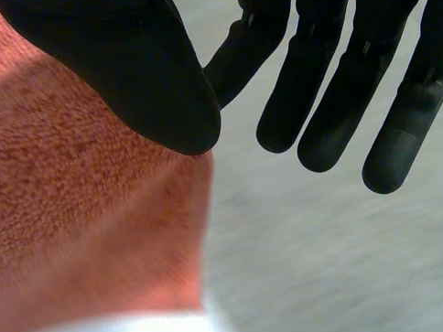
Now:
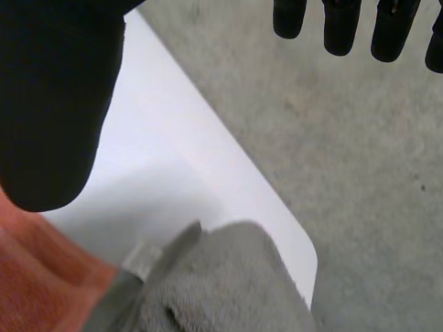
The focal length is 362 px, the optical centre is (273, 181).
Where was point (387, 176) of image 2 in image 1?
[308, 290]
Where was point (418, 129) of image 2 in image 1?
[334, 250]
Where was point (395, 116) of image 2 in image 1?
[314, 238]
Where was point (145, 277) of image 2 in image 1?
out of view
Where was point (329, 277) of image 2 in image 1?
out of view
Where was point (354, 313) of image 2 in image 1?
out of view
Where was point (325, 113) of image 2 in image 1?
[252, 231]
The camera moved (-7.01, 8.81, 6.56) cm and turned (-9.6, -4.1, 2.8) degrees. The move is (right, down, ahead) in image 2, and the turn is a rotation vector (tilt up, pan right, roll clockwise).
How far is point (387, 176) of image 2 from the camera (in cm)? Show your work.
Same point in image 1: (308, 290)
Lens distortion: small
Without the rotation = (308, 290) rotated by (9.6, 4.1, -2.8) degrees = (336, 225)
Disparity in x = 336 - 387 = -51 px
Pixels from centre = 336 - 273 = 63 px
Depth = (focal length · move right - pixels from centre · move ahead) / disparity = (362 · (-7.01) - 63 · 6.56) / (-51) = (-2537.62 - 413.28) / (-51) = -2950.9 / (-51) = 57.9 cm
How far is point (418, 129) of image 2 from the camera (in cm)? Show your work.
Same point in image 1: (334, 250)
Lens distortion: small
Without the rotation = (334, 250) rotated by (9.6, 4.1, -2.8) degrees = (362, 185)
Disparity in x = 362 - 418 = -56 px
Pixels from centre = 362 - 273 = 89 px
Depth = (focal length · move right - pixels from centre · move ahead) / disparity = (362 · (-7.01) - 89 · 6.56) / (-56) = (-2537.62 - 583.84) / (-56) = -3121.46 / (-56) = 55.7 cm
